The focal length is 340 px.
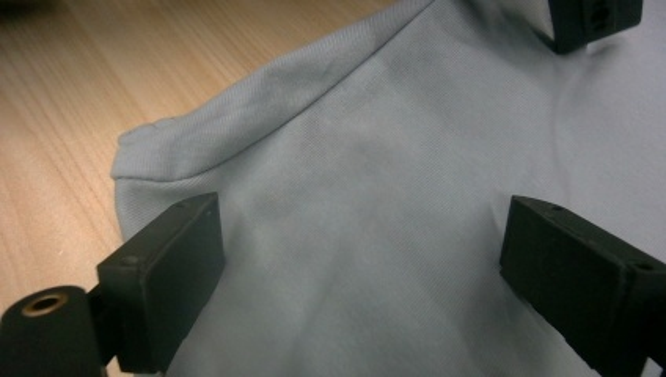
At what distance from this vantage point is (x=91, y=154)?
11.9 centimetres

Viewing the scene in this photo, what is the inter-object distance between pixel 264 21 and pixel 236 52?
2.0 cm

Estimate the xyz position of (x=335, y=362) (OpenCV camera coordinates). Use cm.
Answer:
(0.1, 5.2, 10.1)

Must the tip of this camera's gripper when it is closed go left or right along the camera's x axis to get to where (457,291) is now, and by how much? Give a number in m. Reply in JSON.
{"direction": "right", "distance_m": 0.032}

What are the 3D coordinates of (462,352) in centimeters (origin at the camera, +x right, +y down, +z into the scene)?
(4.0, 5.1, 10.4)

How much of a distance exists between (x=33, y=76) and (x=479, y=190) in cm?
16.9

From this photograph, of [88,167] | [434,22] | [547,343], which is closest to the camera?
[547,343]

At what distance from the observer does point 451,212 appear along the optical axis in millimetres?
117

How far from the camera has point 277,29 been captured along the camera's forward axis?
14.4 centimetres

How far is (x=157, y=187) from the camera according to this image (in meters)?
0.098

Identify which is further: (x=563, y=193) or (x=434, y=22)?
(x=434, y=22)

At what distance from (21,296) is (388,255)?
4.42 inches

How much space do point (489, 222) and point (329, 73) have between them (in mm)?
78

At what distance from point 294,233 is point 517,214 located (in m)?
0.060

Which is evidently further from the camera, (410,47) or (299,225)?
(410,47)

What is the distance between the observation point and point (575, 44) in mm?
125

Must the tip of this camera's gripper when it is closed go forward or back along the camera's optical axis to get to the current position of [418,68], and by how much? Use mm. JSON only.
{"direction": "forward", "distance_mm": 21}

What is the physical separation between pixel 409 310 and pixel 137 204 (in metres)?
0.089

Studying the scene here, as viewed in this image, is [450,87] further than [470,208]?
Yes

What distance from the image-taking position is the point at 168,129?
12.1 centimetres

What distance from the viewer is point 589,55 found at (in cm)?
13.5

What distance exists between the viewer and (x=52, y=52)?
0.438ft

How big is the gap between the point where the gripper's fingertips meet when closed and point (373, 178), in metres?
0.014

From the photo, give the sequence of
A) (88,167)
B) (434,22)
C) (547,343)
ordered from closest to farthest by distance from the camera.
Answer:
(547,343), (88,167), (434,22)

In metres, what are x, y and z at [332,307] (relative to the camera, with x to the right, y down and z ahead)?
(0.000, 0.037, 0.107)

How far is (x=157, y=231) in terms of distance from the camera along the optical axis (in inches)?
2.76

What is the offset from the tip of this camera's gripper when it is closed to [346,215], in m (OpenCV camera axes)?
(-0.004, 0.003, 0.004)
